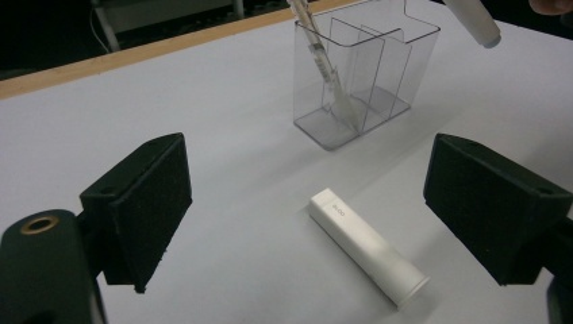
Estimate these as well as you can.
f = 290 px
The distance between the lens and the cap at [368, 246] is 186 mm.
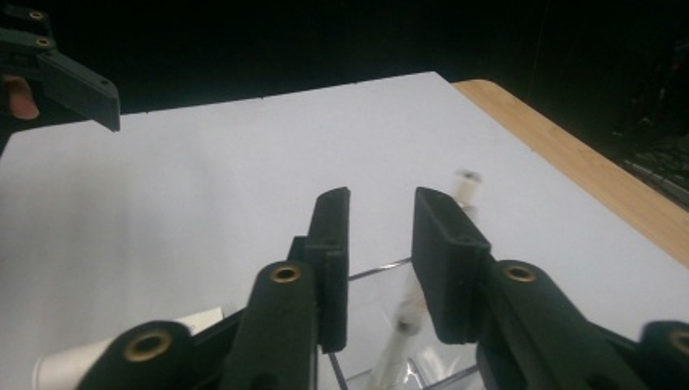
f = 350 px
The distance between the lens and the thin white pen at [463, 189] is 327 mm.
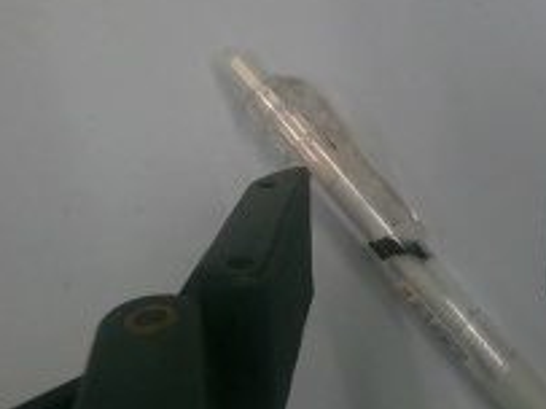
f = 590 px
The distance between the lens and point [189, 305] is 70 mm.
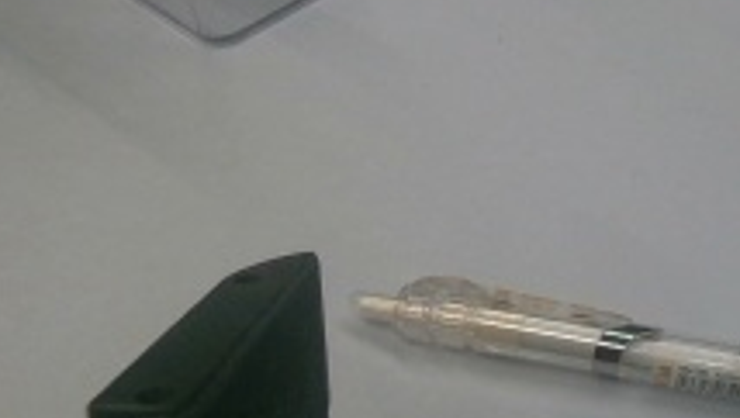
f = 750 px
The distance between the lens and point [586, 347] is 147 mm.
